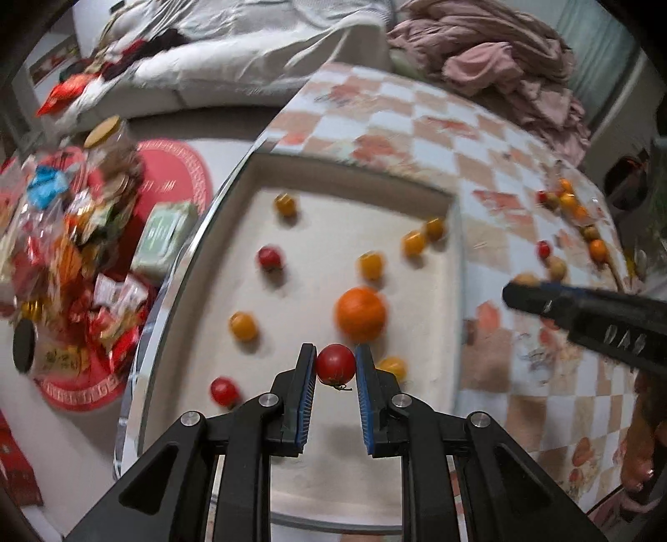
Is the red tomato located at (334, 364) thinner than 1.6 in in width? Answer yes or no. yes
Compared to the cherry tomato located at (542, 247), does the white tray located at (355, 211) lie to the left or the right in this wrist-camera image? left
Which way does the red tomato located at (334, 364) need to move relative to the camera to reach the cherry tomato located at (542, 247), farther or closer? farther
I need the red tomato located at (334, 364) at the cherry tomato located at (542, 247). Do I move it left or right in the picture? right
